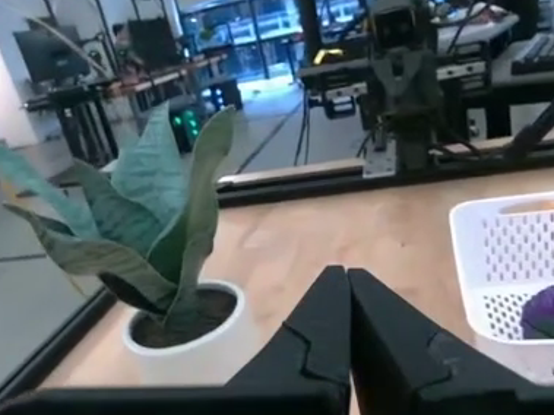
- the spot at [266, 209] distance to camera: 73.7 centimeters
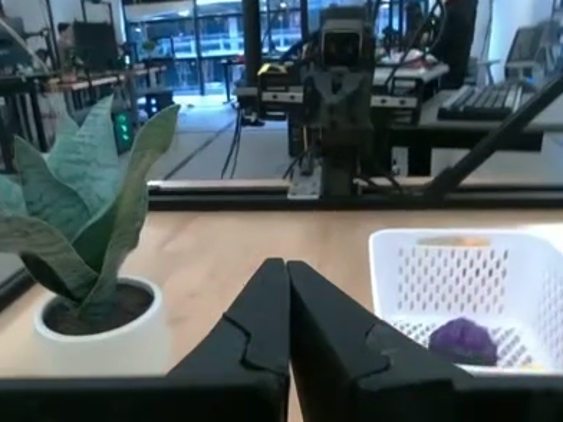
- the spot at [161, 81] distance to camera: 454.0 centimeters
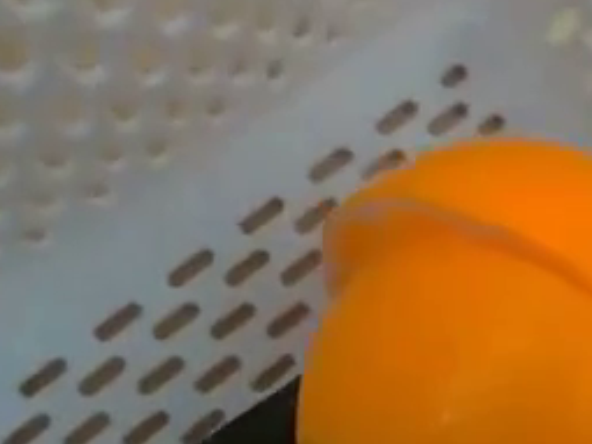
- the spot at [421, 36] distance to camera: 13.4 centimeters
